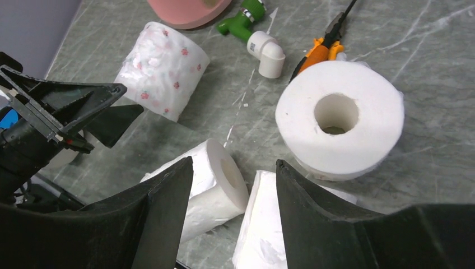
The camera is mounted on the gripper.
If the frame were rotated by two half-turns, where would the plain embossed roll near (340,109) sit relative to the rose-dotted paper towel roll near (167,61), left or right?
Right
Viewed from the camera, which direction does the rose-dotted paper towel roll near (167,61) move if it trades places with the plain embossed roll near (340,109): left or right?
Right
